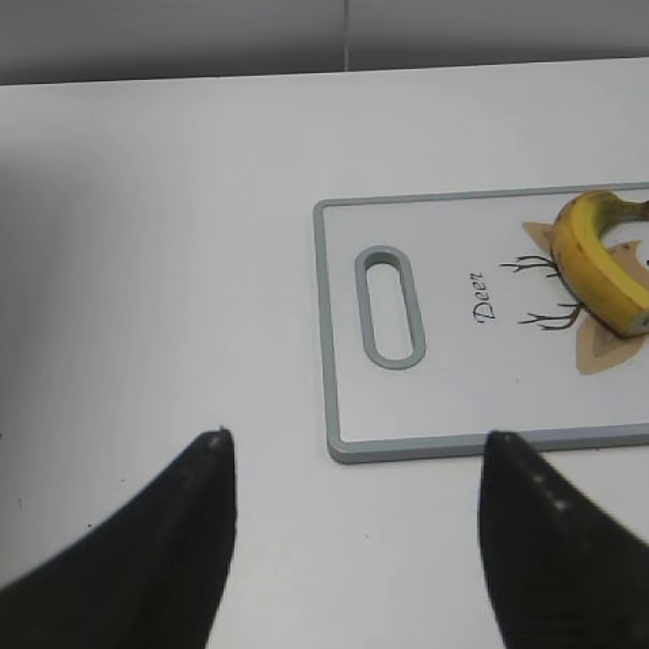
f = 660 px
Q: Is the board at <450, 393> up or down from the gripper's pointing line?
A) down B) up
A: A
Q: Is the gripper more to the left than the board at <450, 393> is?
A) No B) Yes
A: B
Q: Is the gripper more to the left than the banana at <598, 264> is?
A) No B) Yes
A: B
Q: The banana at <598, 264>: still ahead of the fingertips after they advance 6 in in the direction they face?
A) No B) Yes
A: B
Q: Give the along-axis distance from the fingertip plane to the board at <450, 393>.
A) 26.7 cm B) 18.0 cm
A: A
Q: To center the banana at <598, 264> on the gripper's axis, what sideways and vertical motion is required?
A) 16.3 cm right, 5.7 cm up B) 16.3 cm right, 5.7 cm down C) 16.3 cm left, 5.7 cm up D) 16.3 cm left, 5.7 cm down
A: B
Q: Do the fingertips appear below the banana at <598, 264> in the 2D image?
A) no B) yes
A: B
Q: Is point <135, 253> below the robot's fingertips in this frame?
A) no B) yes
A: A
